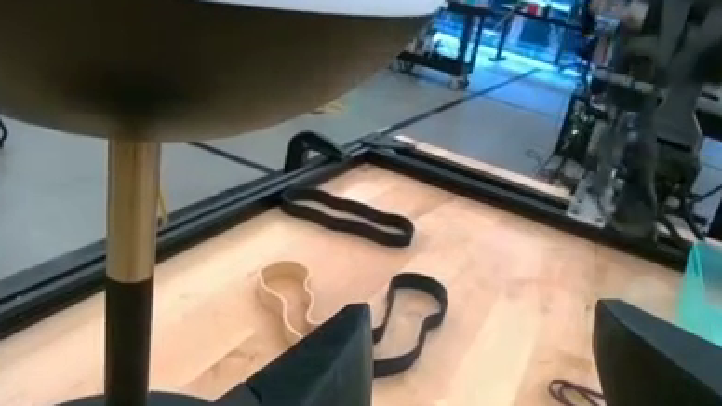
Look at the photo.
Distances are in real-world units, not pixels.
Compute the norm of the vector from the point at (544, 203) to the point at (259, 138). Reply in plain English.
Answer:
I'd say 289.4 cm.
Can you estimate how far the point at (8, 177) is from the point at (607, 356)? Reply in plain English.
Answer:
Roughly 281.9 cm in a straight line.
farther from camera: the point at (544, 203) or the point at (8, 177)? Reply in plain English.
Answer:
Looks like the point at (8, 177).
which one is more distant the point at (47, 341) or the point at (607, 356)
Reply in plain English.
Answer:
I think the point at (47, 341).
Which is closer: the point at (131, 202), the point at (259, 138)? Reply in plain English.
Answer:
The point at (131, 202).
